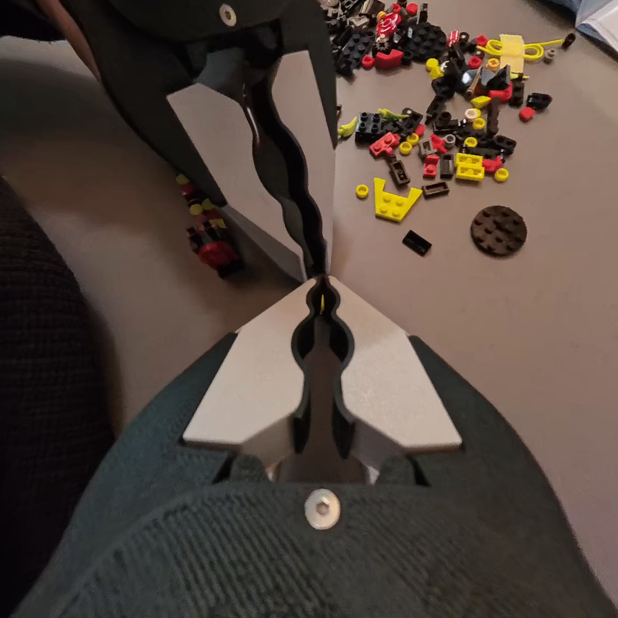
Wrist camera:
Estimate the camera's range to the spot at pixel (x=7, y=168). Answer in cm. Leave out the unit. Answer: 21.1
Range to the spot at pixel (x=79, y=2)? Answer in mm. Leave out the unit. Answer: 88
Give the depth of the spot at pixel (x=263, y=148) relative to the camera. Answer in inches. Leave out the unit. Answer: 6.5
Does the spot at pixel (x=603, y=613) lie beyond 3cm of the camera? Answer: yes
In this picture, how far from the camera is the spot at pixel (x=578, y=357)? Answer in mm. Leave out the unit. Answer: 156
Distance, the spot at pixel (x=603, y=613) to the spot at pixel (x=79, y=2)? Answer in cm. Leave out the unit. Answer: 17.8
